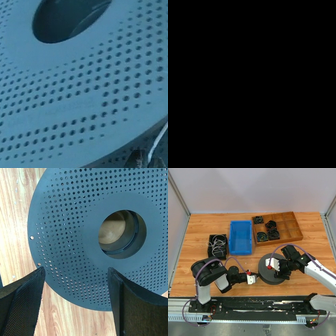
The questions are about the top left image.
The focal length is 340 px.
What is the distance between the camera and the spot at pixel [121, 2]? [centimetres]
16.0
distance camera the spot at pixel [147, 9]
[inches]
5.8
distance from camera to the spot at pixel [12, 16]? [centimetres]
21.0
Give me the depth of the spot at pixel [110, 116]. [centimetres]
12.7
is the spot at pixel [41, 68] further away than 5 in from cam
Yes.
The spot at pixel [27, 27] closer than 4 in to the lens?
No.
